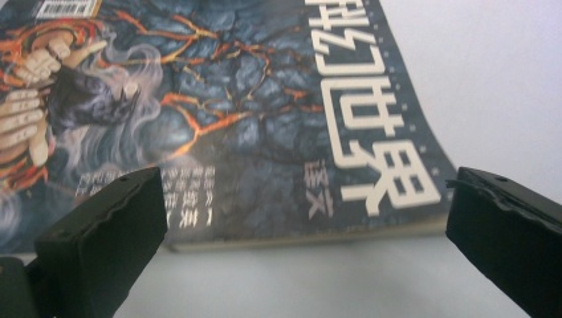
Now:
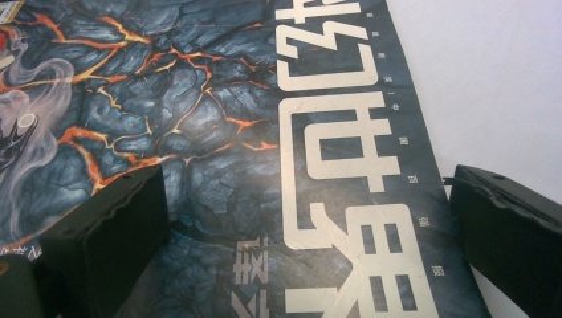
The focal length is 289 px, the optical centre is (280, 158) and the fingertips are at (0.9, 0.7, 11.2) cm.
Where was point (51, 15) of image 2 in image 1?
[129, 12]
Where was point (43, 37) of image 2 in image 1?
[127, 29]
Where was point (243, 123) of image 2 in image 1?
[297, 94]
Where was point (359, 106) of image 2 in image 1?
[374, 85]
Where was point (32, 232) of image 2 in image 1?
[154, 161]
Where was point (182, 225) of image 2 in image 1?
[264, 155]
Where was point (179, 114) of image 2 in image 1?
[250, 87]
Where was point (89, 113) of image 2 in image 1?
[180, 84]
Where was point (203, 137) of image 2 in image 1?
[270, 101]
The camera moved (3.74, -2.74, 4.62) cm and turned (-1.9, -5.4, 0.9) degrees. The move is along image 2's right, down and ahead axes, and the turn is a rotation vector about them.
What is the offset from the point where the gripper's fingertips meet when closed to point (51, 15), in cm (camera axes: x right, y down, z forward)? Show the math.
Match in image 1: (129, 12)
Lens distortion: small
With the camera's turn undone = (129, 12) rotated by (1.9, 5.4, -0.9) degrees = (158, 9)
Parallax in x = 158 - 51 = 107 px
Pixels from centre = 158 - 280 = -122 px
Depth = (focal length * move right - pixels from centre * move ahead) / parallax = (289 * 3.74 - (-122) * 4.62) / 107 = (1080.86 - (-563.64)) / 107 = 1644.5 / 107 = 15.4 cm
Right of the camera ≈ -12.4 cm
Down from the camera ≈ -7.8 cm
Offset = (right, down, depth) - fingertips = (-12.4, -7.8, 15.4) - (0.9, 0.7, 11.2) = (-13.3, -8.5, 4.2) cm
Between the fingers? no
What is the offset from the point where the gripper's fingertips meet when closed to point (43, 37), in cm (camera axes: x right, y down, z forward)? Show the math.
Match in image 1: (127, 29)
Lens distortion: small
With the camera's turn undone = (127, 29) rotated by (1.9, 5.4, -0.9) degrees = (156, 26)
Parallax in x = 156 - 43 = 113 px
Pixels from centre = 156 - 280 = -124 px
Depth = (focal length * move right - pixels from centre * move ahead) / parallax = (289 * 3.74 - (-124) * 4.62) / 113 = (1080.86 - (-572.88)) / 113 = 1653.74 / 113 = 14.6 cm
Right of the camera ≈ -12.1 cm
Down from the camera ≈ -6.2 cm
Offset = (right, down, depth) - fingertips = (-12.1, -6.2, 14.6) - (0.9, 0.7, 11.2) = (-13.0, -6.9, 3.4) cm
Between the fingers? no
